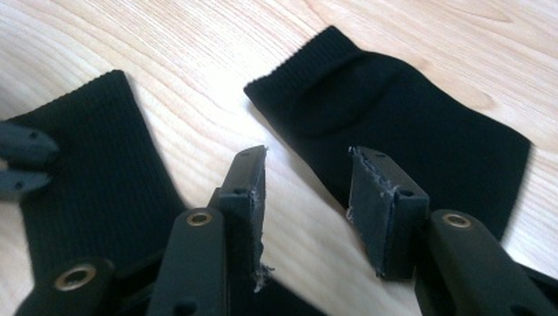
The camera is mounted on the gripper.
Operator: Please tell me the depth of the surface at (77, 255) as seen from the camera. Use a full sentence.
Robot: The surface at (77, 255) has a depth from the camera of 135 mm.
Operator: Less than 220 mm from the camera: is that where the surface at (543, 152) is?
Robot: yes
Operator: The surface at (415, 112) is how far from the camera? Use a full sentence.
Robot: In this image, the depth of the surface at (415, 112) is roughly 159 mm.
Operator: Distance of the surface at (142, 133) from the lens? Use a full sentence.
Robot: The camera is separated from the surface at (142, 133) by 164 mm.
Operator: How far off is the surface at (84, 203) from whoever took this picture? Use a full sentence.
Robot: Along the camera's viewing axis, the surface at (84, 203) is 149 mm out.
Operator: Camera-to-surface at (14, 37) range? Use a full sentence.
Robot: From where the picture was taken, the surface at (14, 37) is about 194 mm away.
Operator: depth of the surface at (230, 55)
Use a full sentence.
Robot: Measured from the camera, the surface at (230, 55) is 183 mm away.
